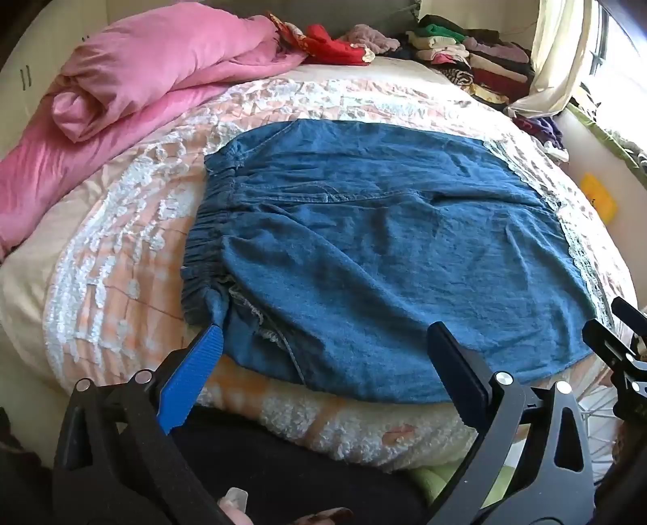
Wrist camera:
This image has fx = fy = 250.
The distance from the camera to the spot at column 159, row 167 is 28.6 centimeters.
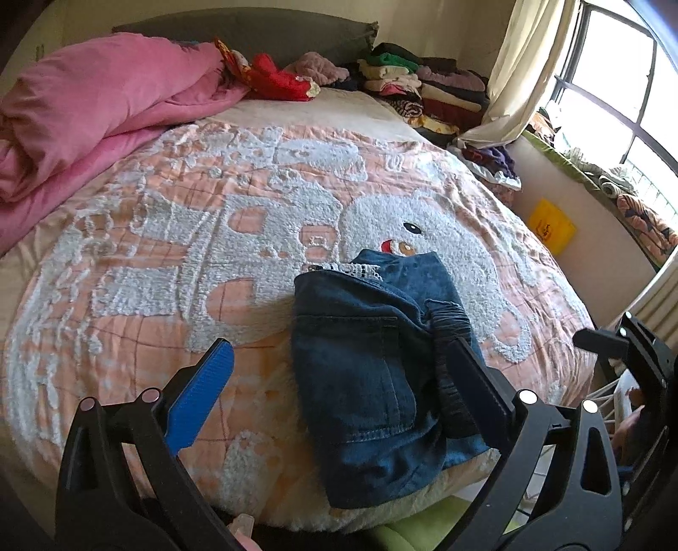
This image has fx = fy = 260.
The distance from the camera to the spot at column 284, row 365 is 20.1 centimeters.
